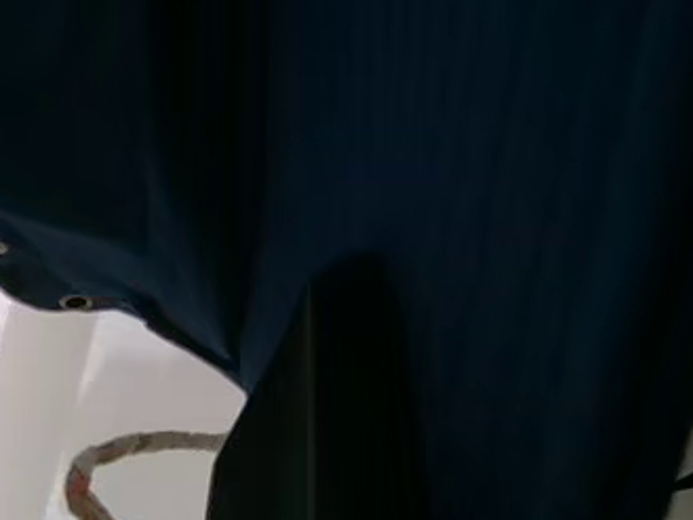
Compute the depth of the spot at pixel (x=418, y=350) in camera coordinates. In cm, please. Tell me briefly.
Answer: Roughly 7.3 cm from the viewpoint.
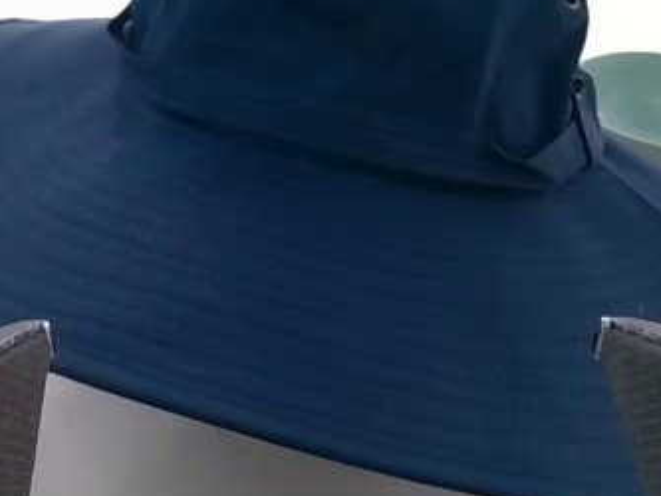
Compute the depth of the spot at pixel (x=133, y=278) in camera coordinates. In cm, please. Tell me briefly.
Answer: Roughly 20.1 cm from the viewpoint.
